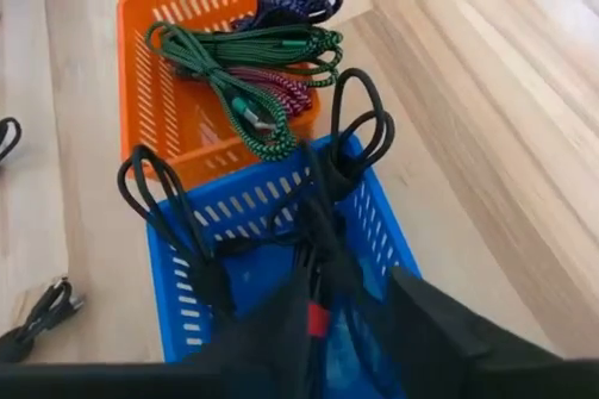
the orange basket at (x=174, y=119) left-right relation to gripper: left
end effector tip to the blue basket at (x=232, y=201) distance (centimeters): 11
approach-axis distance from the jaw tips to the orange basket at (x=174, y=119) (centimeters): 18
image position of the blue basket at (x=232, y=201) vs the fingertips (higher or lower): higher
